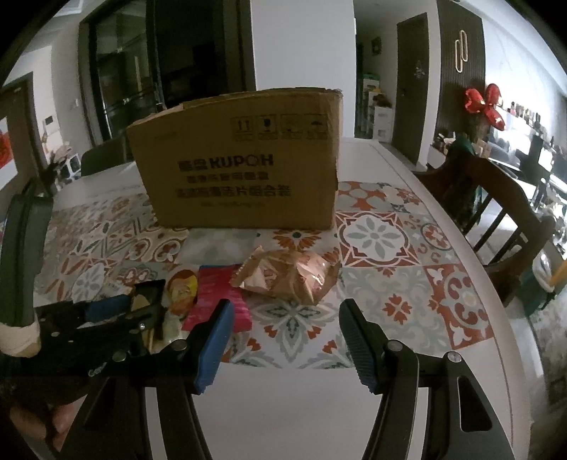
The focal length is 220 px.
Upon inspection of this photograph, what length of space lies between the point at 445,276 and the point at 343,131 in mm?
1299

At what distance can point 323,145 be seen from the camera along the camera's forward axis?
7.00 inches

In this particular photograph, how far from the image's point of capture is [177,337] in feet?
0.476

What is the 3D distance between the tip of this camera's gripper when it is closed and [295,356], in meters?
0.050

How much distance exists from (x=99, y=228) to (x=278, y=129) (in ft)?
1.227

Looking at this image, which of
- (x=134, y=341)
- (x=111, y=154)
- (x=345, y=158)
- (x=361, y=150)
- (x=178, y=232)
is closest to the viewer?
(x=134, y=341)

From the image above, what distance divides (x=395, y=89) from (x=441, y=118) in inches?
50.18

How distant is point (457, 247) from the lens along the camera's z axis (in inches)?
8.50

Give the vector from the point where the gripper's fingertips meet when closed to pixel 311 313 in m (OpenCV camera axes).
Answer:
(0.019, 0.021, 0.044)

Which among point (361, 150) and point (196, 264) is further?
point (361, 150)

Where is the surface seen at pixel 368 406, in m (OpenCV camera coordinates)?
(0.056, 0.111, 0.111)

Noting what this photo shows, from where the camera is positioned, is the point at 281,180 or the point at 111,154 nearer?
the point at 281,180

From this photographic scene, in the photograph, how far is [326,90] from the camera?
242mm

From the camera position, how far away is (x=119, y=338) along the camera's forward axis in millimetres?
89

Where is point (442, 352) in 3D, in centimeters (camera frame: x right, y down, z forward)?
(12.8, 9.0, 13.0)

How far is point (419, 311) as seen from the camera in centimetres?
16.2

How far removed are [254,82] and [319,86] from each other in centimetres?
38.6

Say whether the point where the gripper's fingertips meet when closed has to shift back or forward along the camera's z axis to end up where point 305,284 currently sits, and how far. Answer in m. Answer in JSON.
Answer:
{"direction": "forward", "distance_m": 0.025}

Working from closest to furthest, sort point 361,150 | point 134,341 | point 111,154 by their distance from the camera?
point 134,341 → point 361,150 → point 111,154

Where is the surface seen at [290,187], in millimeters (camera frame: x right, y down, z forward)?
(4, -56, 212)

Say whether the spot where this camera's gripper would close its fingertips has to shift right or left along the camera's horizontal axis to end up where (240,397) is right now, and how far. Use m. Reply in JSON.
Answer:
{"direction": "left", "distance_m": 0.033}

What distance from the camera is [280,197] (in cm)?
22.2

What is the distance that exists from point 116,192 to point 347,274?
1.810ft

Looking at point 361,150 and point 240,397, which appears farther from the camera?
point 361,150

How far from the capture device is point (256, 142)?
18.2cm

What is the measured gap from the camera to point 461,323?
0.144 m

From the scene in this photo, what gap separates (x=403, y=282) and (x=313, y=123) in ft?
0.552
